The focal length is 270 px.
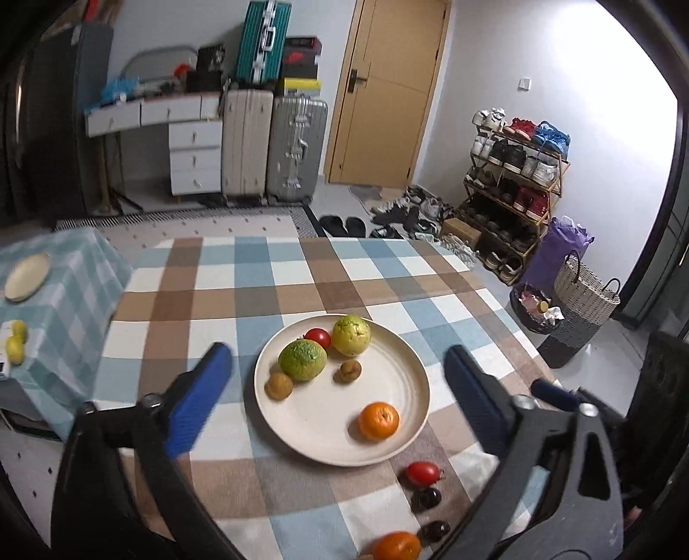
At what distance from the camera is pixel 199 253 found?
0.449m

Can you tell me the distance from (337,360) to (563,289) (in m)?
1.101

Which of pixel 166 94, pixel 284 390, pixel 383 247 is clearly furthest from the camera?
pixel 166 94

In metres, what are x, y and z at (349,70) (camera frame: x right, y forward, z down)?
(0.095, 1.743, -1.646)

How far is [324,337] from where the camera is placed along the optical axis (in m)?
0.314

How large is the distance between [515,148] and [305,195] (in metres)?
1.441

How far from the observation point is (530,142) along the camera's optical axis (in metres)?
1.122

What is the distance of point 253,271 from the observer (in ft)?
1.430

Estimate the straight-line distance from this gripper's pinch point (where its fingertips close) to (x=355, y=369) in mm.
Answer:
174

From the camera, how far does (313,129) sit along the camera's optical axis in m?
1.518

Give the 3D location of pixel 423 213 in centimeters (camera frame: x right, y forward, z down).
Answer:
(72.2, 211.9, -46.9)

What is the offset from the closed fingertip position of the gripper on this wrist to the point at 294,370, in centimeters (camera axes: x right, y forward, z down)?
(-4.4, 12.9, 7.0)

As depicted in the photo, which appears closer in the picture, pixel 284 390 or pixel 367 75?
pixel 284 390

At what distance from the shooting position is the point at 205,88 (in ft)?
3.867

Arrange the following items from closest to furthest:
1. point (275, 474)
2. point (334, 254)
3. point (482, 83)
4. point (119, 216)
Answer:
point (275, 474) < point (334, 254) < point (119, 216) < point (482, 83)

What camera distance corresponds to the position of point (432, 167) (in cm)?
237.9

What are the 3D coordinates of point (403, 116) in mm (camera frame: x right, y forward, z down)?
(621, 2156, -1440)

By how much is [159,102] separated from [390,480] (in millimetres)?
1840

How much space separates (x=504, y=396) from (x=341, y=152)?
2408 mm

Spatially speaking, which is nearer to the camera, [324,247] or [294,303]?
[294,303]

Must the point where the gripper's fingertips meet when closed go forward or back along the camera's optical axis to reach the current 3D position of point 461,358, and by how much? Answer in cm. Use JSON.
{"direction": "back", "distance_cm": 3.6}

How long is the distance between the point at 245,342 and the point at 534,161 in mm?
1676

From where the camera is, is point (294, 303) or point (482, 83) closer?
point (294, 303)

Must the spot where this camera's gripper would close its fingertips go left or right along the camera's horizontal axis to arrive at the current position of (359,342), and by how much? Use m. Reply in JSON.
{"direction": "right", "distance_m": 0.026}

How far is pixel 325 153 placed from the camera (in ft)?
7.144

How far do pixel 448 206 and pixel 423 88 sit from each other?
120.7 centimetres

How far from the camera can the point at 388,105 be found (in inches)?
80.53
